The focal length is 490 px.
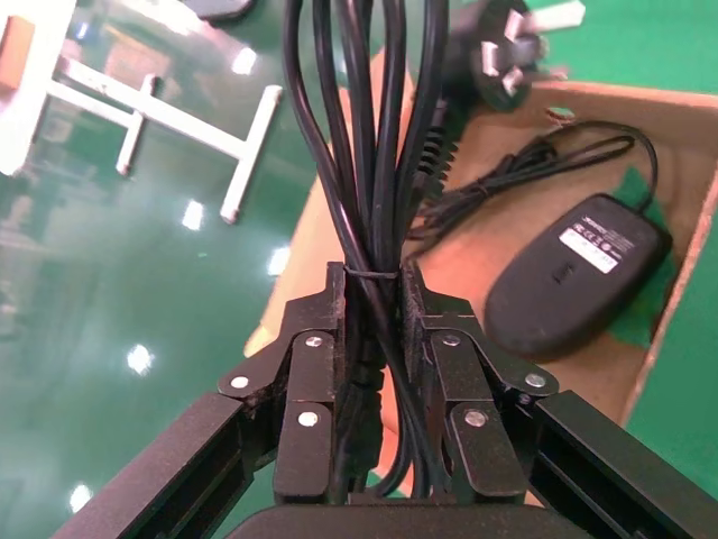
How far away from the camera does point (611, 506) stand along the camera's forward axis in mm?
87

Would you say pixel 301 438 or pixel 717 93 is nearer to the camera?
pixel 301 438

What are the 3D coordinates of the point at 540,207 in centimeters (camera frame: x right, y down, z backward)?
(11.1, -3.8, -30.3)

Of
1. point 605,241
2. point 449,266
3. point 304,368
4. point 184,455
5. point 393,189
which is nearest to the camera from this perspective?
point 184,455

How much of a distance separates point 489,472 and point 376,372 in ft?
0.25

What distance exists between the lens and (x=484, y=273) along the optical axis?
1.042ft

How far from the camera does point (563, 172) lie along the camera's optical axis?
0.30 meters

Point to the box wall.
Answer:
(708,213)

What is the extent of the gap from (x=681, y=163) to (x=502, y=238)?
0.335ft

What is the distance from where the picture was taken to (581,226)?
0.874 ft

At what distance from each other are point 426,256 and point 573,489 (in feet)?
0.84

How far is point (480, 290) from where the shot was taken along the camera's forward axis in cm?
31.7

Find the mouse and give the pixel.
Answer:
(574, 275)

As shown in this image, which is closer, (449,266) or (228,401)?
(228,401)

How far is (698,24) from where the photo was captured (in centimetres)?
27.1

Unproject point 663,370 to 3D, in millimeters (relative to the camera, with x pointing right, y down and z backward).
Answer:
(157, 52, -254)

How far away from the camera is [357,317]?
152 millimetres

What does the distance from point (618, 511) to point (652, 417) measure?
0.20m

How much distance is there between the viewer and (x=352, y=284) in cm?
15.1
